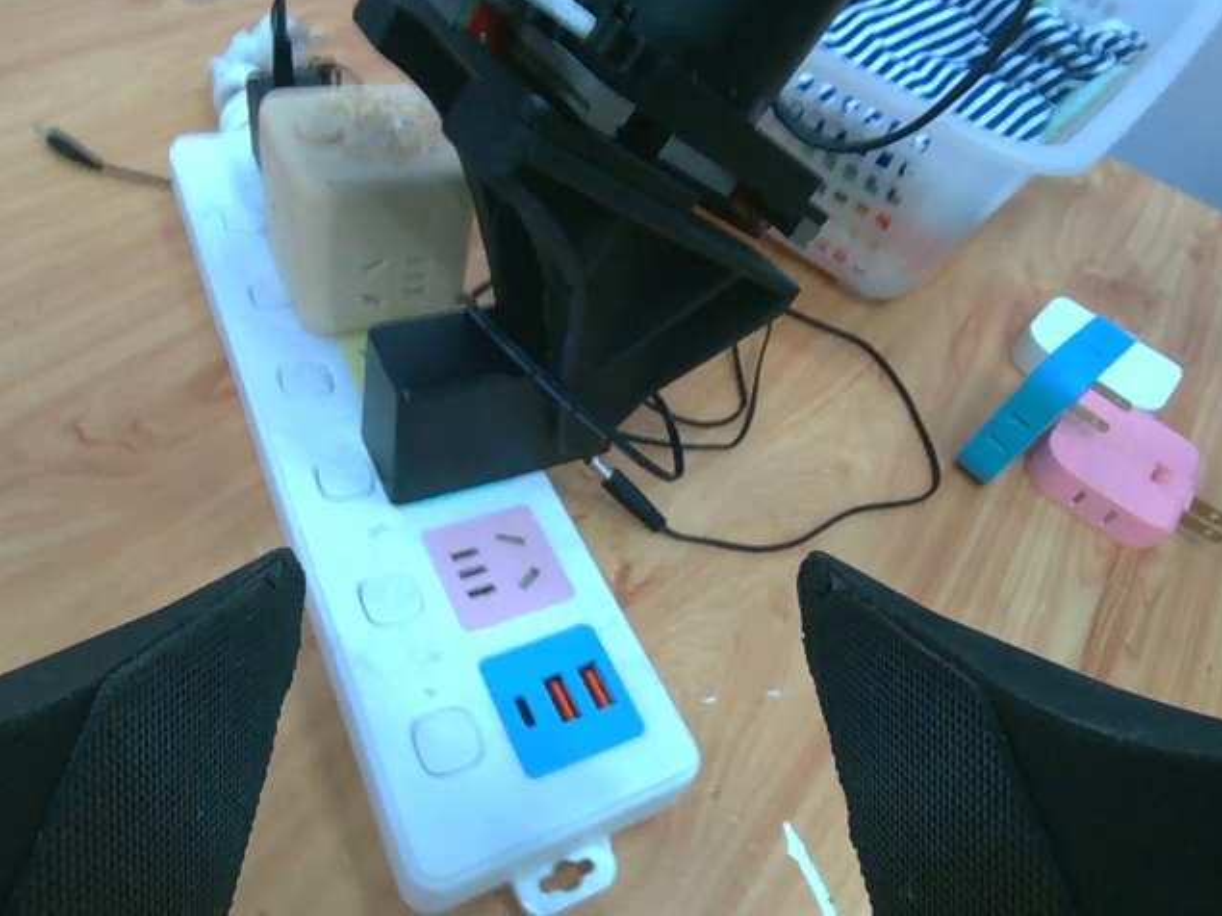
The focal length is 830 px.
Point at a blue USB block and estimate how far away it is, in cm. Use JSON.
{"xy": [562, 699], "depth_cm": 21.3}
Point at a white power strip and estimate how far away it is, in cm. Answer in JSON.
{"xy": [522, 741], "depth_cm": 20.3}
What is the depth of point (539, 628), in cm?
22.4
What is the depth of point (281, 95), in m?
0.257
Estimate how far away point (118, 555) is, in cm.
24.9
